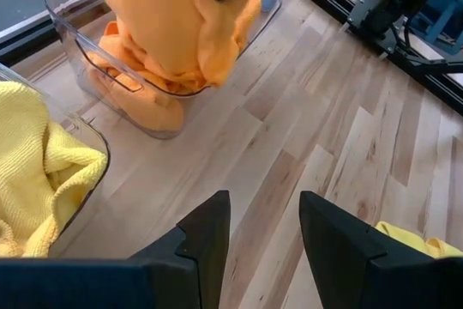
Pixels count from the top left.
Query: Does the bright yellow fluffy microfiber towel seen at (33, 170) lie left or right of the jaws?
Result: left
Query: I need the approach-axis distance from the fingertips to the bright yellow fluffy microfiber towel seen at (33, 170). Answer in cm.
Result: 9.6
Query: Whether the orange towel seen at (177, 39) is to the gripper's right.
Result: No
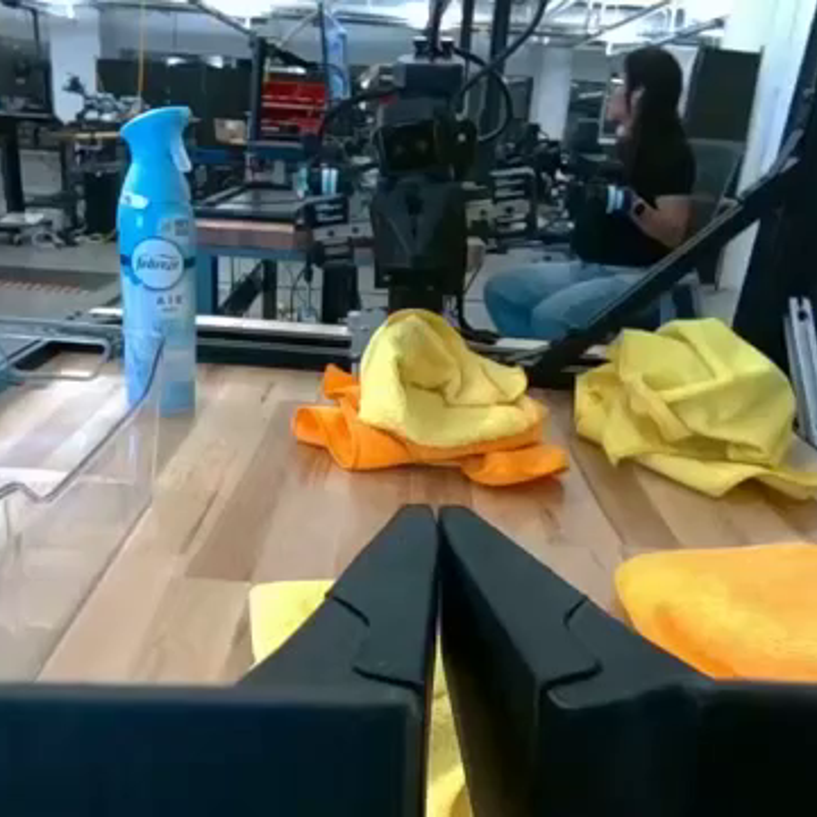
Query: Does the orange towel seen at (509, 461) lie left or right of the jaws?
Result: right
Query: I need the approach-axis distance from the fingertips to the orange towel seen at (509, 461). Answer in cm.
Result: 40.5
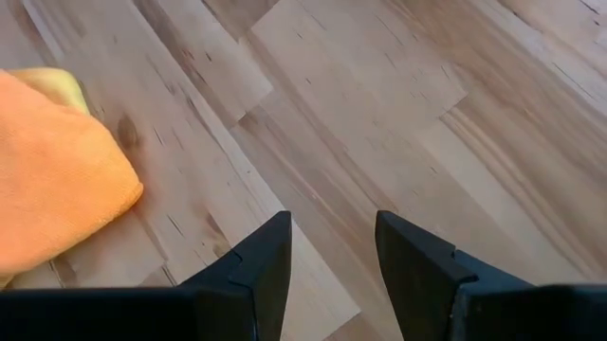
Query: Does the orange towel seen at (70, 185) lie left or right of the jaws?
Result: left
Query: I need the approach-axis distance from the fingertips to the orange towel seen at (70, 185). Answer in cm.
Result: 9.1
